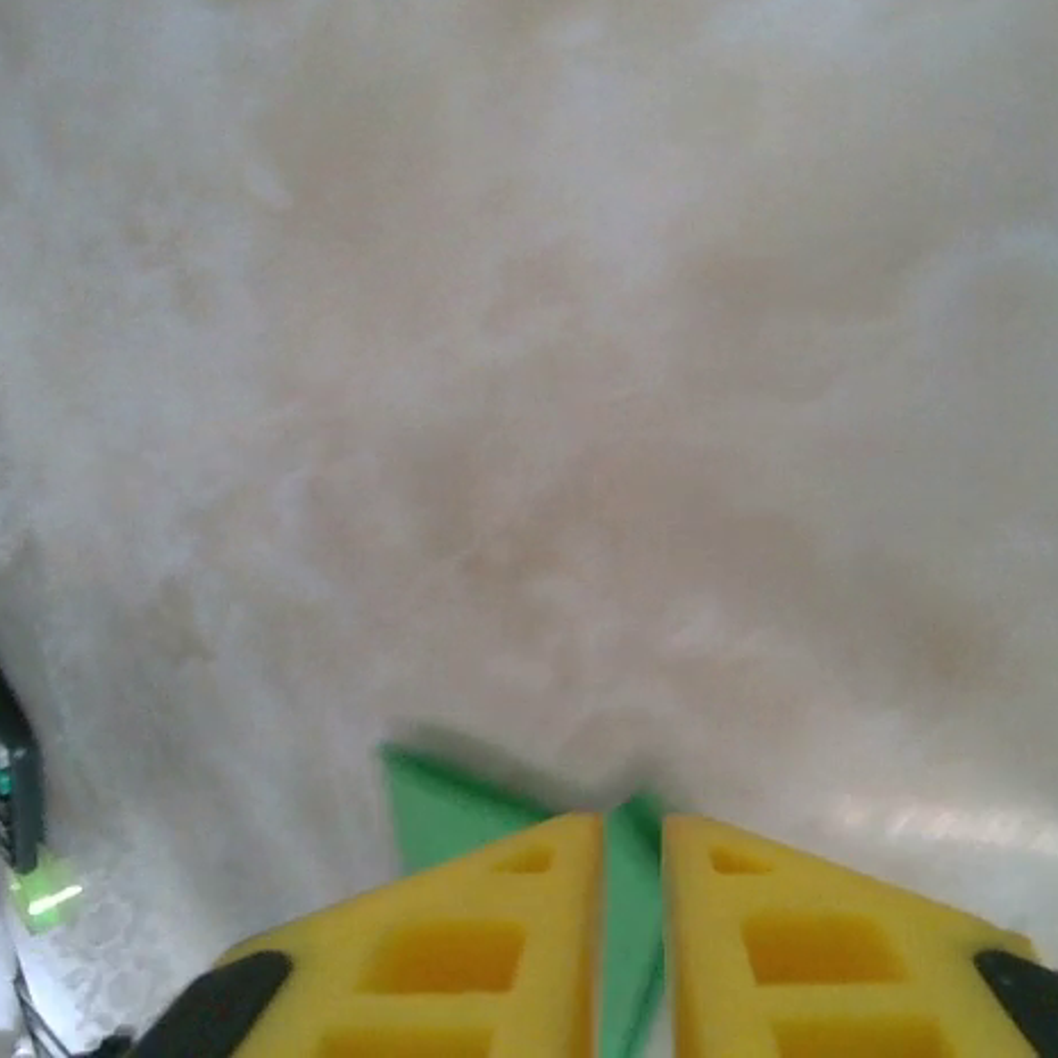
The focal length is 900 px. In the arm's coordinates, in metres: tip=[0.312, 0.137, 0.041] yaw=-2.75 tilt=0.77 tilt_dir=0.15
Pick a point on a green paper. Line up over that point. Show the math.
Green paper: pixel (451, 813)
Spot straight below the gripper: (807, 741)
Error right in the image ~ -0.077 m
Error up in the image ~ -0.044 m
Image right, in the arm's axes = (cos(yaw), sin(yaw)) = (cos(-2.75), sin(-2.75)) = (-0.924, -0.382)
Image up, in the arm's axes = (-sin(yaw), cos(yaw)) = (0.382, -0.924)
Move = error right * image right + error up * image up = -0.077 * (-0.924, -0.382) + (-0.044) * (0.382, -0.924) = (0.054, 0.070) m
New position = tip + move = (0.312, 0.137) + (0.054, 0.070) = (0.366, 0.207) m
Length of the move = sqrt(0.054**2 + 0.070**2) = 0.088 m
Lined up to begin with (within 0.02 m)? 0.088 >= 0.02, so no
